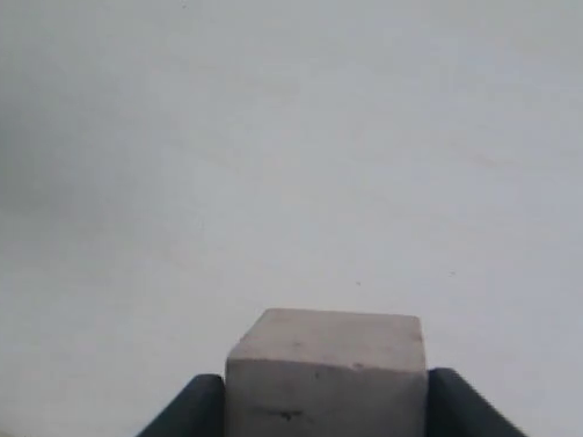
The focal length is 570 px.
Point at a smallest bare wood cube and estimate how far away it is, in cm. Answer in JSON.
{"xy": [327, 385], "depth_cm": 10.2}
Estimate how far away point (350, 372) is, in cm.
10.2
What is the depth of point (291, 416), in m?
0.09
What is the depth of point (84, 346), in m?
0.25
